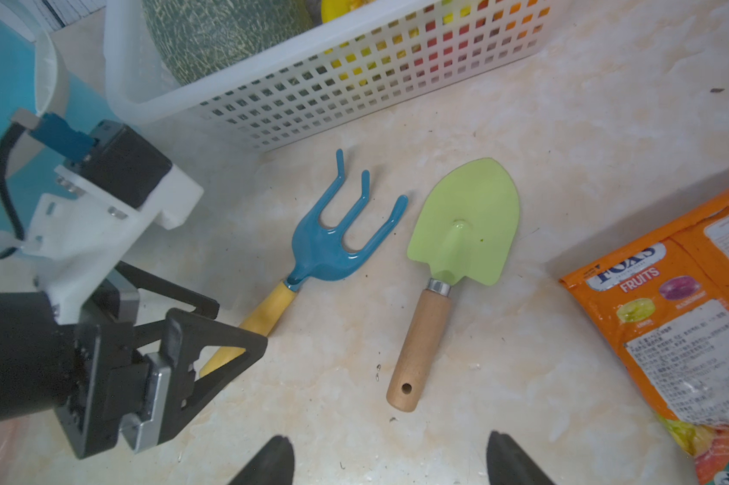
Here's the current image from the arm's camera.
(1) A tool is carried from the orange snack packet at (699, 313) straight over to the green trowel at (464, 228). Does it head left or right in the picture?
Solution: left
(2) Does a tool sliding straight from the orange snack packet at (699, 313) to the green trowel at (464, 228) move toward the image's left edge?
Solution: yes
